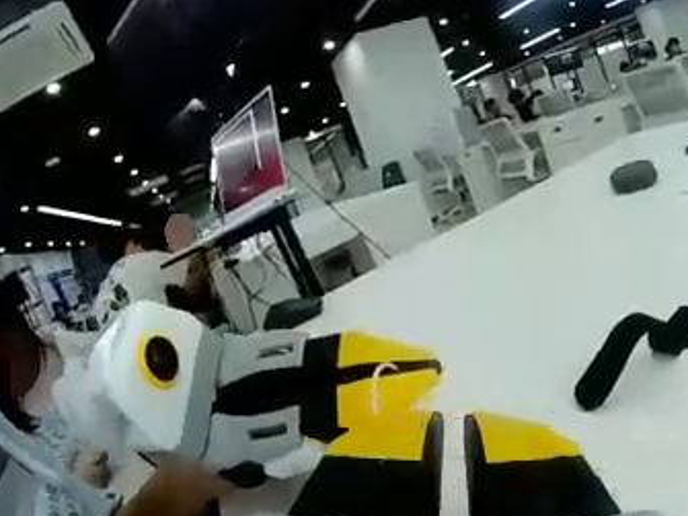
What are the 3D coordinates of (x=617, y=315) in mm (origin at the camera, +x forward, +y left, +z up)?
(270, -196, -46)

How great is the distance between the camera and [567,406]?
0.704ft

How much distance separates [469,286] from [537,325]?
0.162 meters

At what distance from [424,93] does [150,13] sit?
4049 mm

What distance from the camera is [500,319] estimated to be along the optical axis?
36.2 centimetres

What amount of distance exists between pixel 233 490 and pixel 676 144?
91.2 cm

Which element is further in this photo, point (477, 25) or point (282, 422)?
point (477, 25)

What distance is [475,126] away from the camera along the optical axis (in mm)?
3746

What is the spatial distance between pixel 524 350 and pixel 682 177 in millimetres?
419

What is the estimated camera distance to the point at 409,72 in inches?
177.82

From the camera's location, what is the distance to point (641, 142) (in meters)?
0.818

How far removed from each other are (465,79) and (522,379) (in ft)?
17.927

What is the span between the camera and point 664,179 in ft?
1.621

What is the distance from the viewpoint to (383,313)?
20.49 inches

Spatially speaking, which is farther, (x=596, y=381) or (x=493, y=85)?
(x=493, y=85)

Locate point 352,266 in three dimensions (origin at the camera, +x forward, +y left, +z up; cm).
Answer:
(238.8, -4.4, -4.5)

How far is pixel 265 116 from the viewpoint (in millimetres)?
949

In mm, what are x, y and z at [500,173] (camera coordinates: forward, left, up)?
(3432, -1300, 712)

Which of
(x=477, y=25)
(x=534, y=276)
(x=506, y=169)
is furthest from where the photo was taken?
(x=477, y=25)

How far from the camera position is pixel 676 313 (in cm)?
22.6

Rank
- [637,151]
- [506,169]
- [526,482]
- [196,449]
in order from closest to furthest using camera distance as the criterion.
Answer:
[526,482] → [196,449] → [637,151] → [506,169]

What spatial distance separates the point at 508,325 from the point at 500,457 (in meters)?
0.284

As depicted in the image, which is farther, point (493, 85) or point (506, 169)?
point (493, 85)
